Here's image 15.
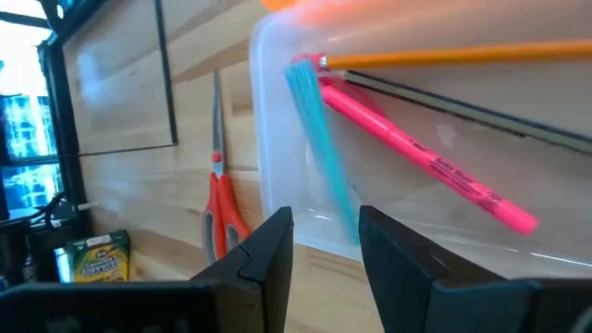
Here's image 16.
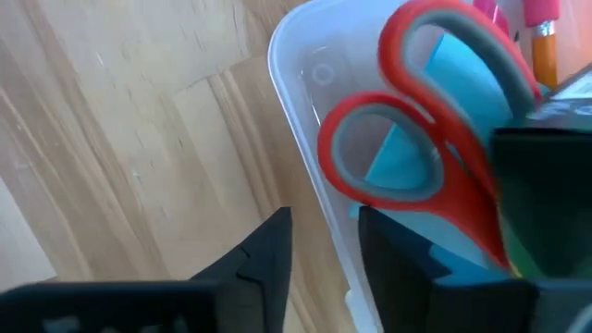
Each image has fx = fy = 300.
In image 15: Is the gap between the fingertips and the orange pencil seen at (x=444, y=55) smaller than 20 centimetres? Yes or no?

Yes

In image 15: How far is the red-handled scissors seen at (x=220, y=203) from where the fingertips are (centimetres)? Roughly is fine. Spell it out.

Nineteen centimetres

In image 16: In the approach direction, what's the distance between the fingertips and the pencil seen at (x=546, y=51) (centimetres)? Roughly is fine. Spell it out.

Three centimetres

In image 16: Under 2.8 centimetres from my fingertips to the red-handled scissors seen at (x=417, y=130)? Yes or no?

No

